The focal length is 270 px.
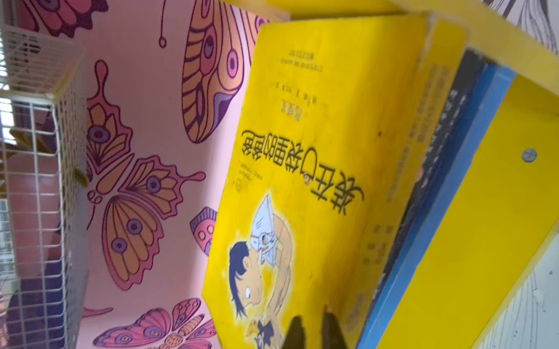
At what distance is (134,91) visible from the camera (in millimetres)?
336

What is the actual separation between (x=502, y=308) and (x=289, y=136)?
0.215 meters

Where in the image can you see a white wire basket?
(15, 108)

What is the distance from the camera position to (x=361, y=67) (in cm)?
9.4

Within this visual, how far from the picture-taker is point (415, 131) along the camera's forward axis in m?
0.078

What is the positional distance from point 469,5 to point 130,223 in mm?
441

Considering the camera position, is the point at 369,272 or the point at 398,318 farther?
the point at 398,318

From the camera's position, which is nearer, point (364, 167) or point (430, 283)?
point (364, 167)

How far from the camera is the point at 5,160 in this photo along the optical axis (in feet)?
0.569

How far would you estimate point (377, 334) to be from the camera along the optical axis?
147 millimetres

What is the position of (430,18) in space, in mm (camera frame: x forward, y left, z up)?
(70, -42, 40)

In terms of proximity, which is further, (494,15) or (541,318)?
(541,318)

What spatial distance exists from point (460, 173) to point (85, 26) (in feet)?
1.177

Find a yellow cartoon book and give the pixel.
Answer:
[329,150]

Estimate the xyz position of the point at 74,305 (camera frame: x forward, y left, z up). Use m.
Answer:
(0.283, 0.191, -0.117)

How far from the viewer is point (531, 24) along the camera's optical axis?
0.647 feet

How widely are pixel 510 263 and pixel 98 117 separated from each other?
16.86 inches

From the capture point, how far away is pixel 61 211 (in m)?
0.198

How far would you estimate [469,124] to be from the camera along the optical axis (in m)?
0.102
